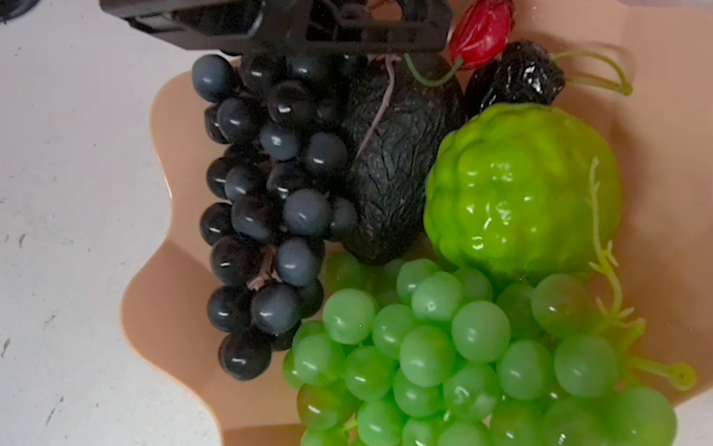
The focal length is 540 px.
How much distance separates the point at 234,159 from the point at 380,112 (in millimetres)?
69

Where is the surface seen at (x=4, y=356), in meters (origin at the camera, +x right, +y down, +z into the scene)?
(-0.212, 0.077, 0.345)

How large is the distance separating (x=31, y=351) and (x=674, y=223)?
353mm

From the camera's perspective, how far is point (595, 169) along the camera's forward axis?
7.27 inches

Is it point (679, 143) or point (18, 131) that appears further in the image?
point (18, 131)

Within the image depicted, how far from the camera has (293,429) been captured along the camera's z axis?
22.7cm

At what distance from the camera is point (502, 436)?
163 millimetres

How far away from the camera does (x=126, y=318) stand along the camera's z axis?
23.7cm

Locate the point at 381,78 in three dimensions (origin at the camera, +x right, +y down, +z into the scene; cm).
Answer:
(1.1, -5.5, 23.2)

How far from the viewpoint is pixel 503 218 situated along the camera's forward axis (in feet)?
0.602

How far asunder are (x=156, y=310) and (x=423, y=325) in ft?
0.423

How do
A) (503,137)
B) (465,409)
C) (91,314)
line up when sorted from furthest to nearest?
(91,314), (503,137), (465,409)

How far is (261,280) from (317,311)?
0.082 feet

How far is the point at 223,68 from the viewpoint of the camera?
0.241 metres

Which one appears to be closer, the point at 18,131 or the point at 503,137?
the point at 503,137

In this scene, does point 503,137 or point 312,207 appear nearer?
point 503,137

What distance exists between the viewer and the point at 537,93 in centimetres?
21.2

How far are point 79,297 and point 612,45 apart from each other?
0.314m

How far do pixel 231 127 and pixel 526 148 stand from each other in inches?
4.73

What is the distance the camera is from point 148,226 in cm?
33.6

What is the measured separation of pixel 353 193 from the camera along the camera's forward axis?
0.238 meters

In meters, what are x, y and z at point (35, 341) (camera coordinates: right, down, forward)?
(-0.191, 0.068, 0.341)

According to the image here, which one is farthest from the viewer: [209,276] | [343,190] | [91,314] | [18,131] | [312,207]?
[18,131]
